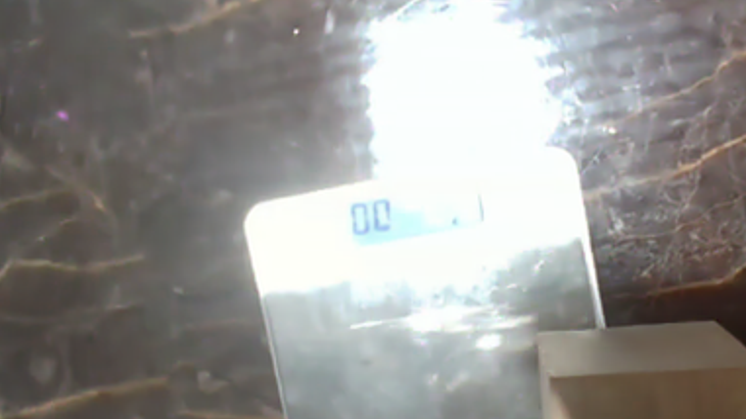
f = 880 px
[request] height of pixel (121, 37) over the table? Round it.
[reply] 0.00 metres
